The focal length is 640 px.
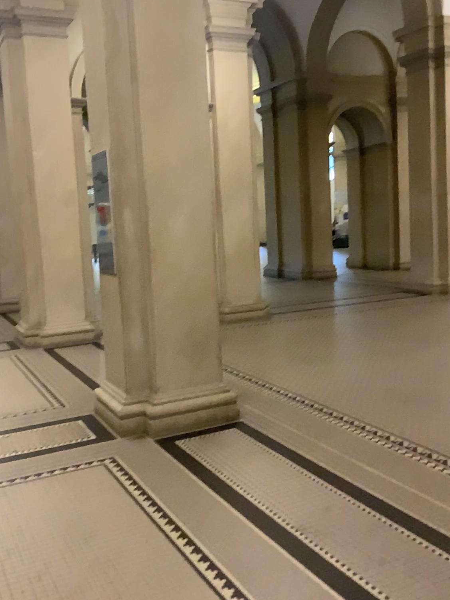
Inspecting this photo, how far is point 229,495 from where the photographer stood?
3.54 m

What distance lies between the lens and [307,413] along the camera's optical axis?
4753 millimetres

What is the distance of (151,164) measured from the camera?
14.8 ft

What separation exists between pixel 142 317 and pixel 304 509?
1.98 meters

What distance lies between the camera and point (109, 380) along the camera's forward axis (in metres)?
4.92

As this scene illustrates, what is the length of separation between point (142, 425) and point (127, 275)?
1095 mm

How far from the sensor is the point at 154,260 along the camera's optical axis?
464 cm

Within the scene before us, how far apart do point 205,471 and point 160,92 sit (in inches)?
102

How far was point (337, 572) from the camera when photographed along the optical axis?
274 centimetres

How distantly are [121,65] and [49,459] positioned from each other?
8.87 ft

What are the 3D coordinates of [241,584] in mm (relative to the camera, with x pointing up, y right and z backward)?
(-1169, 67, -2686)

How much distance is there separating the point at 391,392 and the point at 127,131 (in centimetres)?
281

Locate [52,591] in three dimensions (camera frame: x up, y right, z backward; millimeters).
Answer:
(-1203, -716, -2697)

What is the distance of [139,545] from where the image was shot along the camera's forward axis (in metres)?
3.04

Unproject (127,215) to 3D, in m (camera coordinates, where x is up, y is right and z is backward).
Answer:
(0.61, -0.71, -4.62)

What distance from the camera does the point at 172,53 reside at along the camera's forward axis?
4.45 m

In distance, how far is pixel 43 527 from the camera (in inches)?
128
